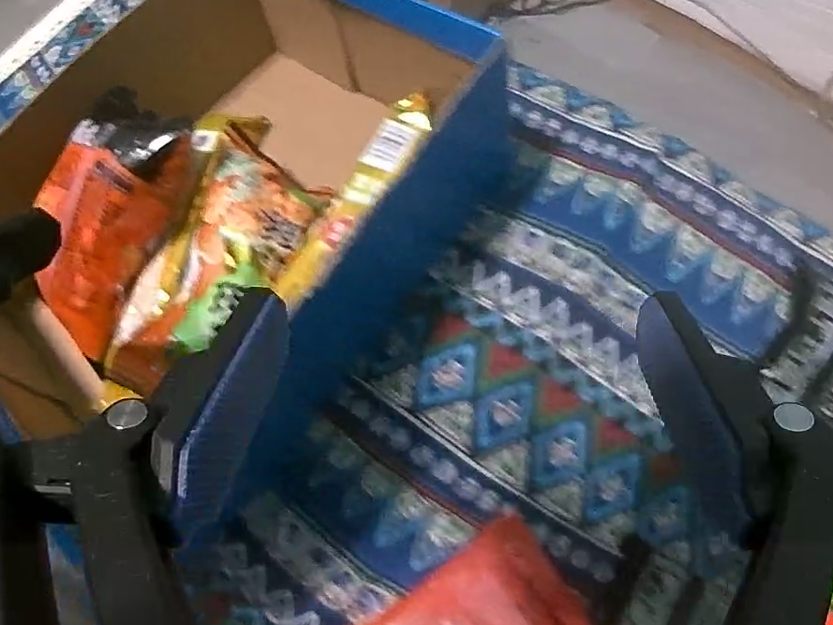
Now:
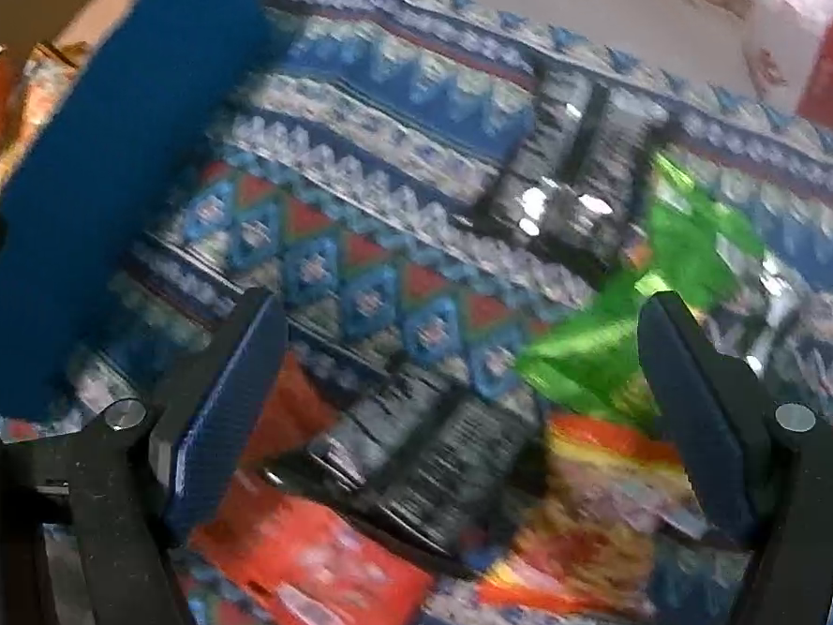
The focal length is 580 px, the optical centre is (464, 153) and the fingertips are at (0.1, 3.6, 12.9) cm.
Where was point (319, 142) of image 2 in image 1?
[580, 319]
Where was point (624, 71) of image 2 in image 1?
out of view
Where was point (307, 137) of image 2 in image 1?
[567, 310]
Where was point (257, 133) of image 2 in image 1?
[504, 292]
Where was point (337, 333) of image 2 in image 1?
[578, 516]
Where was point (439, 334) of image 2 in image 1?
[670, 518]
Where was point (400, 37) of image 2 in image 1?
[660, 204]
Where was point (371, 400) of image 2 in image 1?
[638, 599]
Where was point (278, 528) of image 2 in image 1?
out of view
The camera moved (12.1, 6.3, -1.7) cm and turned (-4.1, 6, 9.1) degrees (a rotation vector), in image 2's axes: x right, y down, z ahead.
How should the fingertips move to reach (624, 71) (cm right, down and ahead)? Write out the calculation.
In image 1: out of view, so can't triangulate
Estimated depth: about 32.8 cm
Right of the camera: about 9.4 cm
Down from the camera: about -4.8 cm
From the fingertips = (right, down, depth) - fingertips = (9.4, -4.8, 32.8) - (0.1, 3.6, 12.9) = (9.3, -8.4, 19.9) cm
Is that point where the fingertips would close? no
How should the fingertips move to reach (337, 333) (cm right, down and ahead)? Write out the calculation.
In image 1: (578, 516)
Lens distortion: too large to triangulate
Estimated depth: about 27.8 cm
Right of the camera: about -6.4 cm
Down from the camera: about 9.1 cm
From the fingertips = (right, down, depth) - fingertips = (-6.4, 9.1, 27.8) - (0.1, 3.6, 12.9) = (-6.5, 5.5, 14.9) cm
Is that point where the fingertips would close? no
